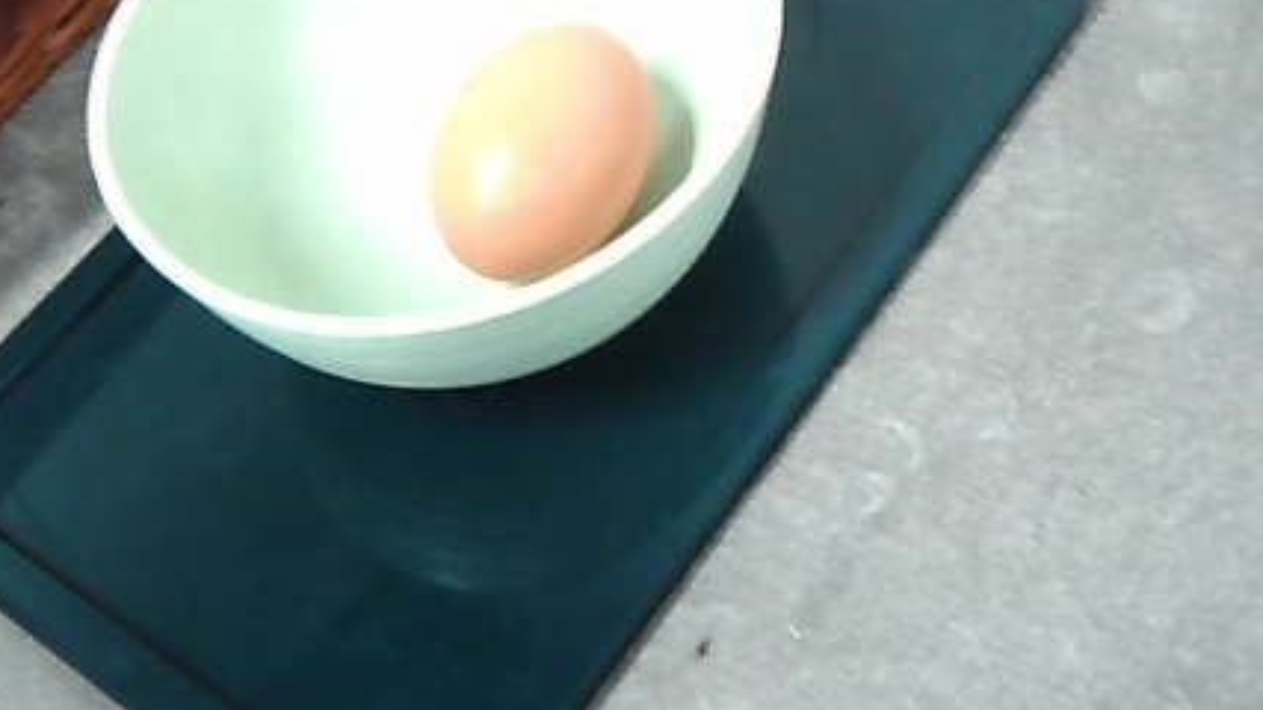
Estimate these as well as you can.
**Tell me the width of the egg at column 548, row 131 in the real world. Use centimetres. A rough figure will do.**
4 cm

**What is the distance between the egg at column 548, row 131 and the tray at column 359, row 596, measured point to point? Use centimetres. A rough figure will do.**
10 cm

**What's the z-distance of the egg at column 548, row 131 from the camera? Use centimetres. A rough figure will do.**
26 cm

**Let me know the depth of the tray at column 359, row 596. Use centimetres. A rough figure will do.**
27 cm

